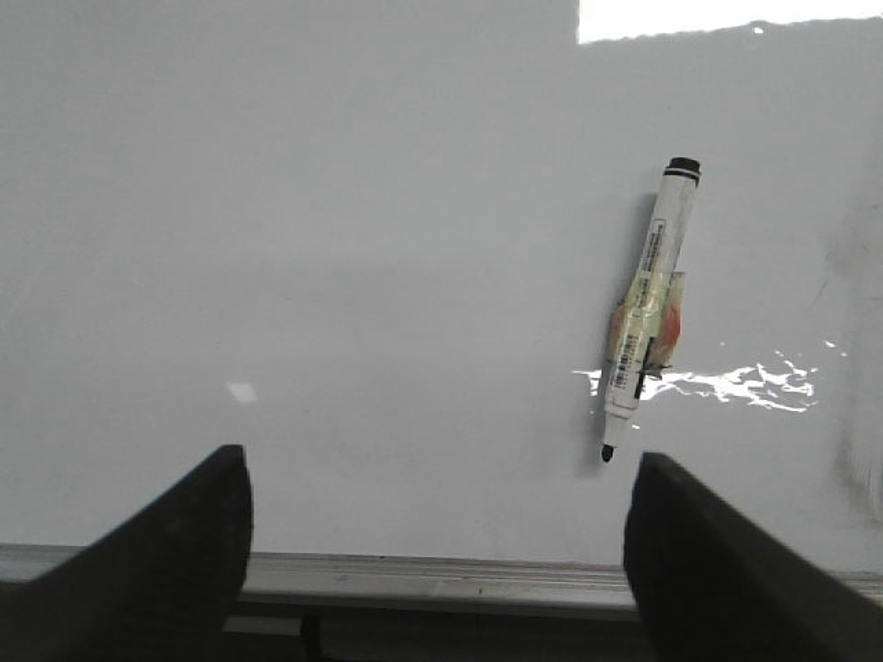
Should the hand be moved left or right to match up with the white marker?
Right.
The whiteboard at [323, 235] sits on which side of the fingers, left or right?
Left.
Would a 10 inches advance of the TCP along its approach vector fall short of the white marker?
Nope.
